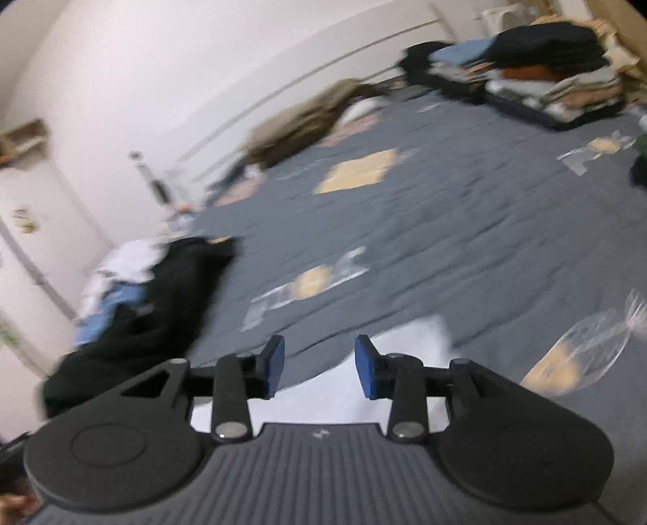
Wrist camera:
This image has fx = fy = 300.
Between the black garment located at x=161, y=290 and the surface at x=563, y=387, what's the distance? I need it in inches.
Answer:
22.9 inches.
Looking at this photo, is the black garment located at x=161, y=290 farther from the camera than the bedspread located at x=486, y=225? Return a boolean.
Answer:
True
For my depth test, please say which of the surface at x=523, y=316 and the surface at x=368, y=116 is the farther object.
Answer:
The surface at x=368, y=116.
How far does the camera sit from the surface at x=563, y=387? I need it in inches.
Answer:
5.9 inches.
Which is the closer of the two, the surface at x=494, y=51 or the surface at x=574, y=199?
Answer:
The surface at x=574, y=199.
